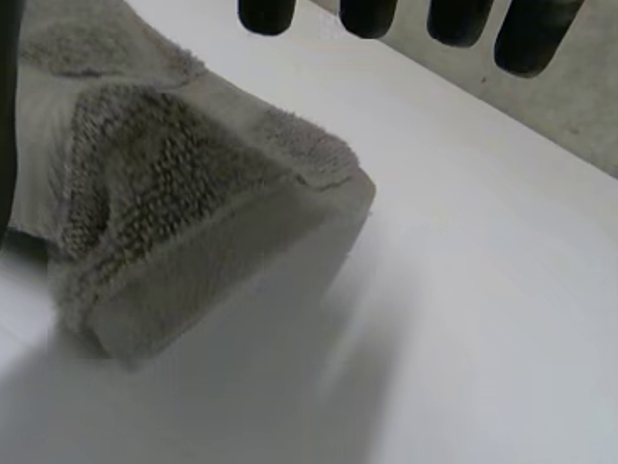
- Pixel (606, 253) or pixel (239, 419): which one is nearer the camera?
- Pixel (239, 419)
- Pixel (391, 302) and pixel (468, 229): how much farther off is the second one?
- 3.6 inches
- Need depth of pixel (325, 402) from the camera.
- 8.4 inches
- Is pixel (413, 285) farther from the camera than pixel (473, 65)? (yes/no)
- No
- Give the 3D distance separating pixel (325, 402) and pixel (606, 253).
- 11.6 inches
- What distance separates pixel (468, 229) from pixel (239, 419)?
- 8.2 inches
